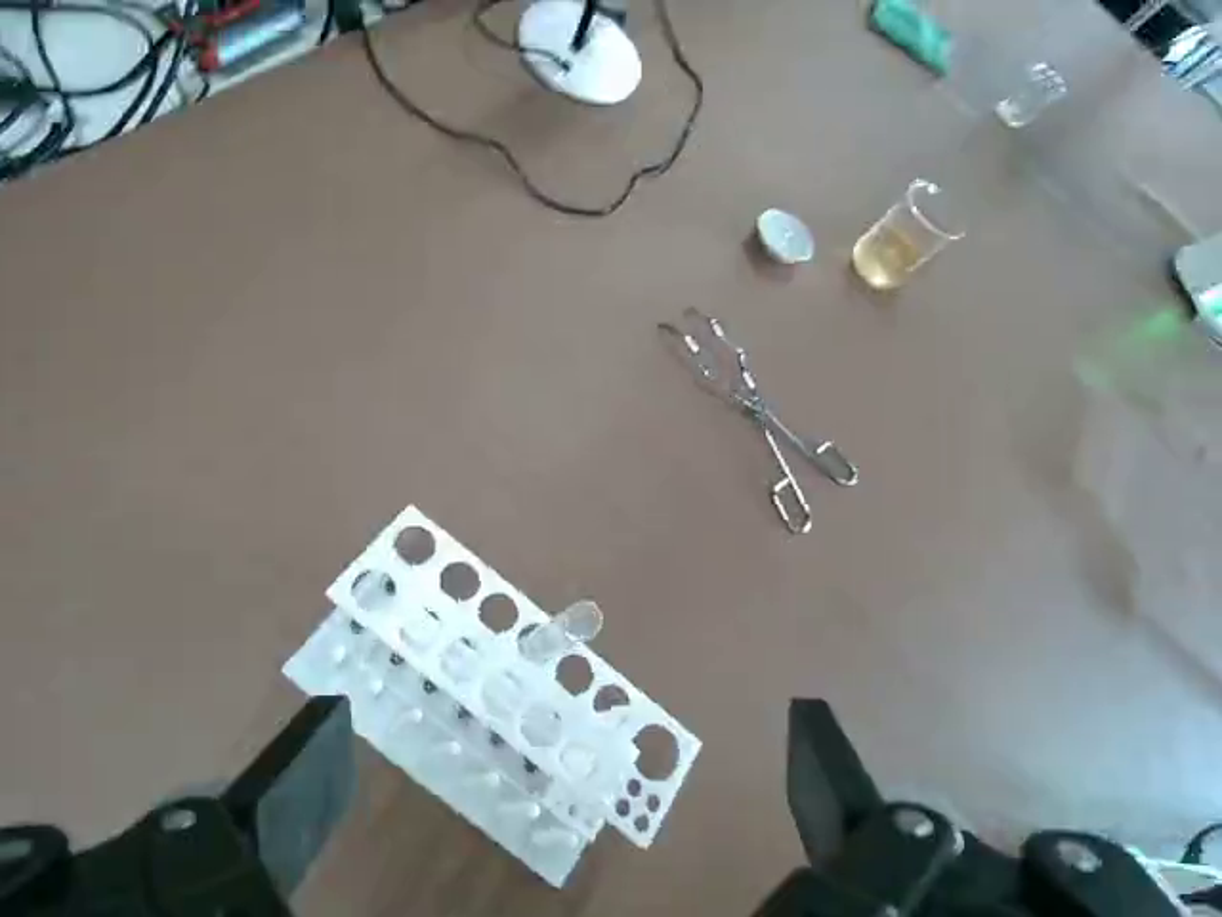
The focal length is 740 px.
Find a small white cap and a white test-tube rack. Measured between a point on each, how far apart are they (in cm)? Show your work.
Small white cap: pixel (783, 234), depth ≈ 78.4 cm
White test-tube rack: pixel (489, 696), depth ≈ 39.9 cm
Gap in the image plane ≈ 44.6 cm
Depth gap = 78.4 - 39.9 = 38.5 cm
Total distance = √(gap in the image plane² + depth gap²) = √(44.6² + 38.5²) = 58.9 cm
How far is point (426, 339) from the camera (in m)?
0.59
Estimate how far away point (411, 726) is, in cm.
45.2
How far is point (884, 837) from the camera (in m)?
0.09
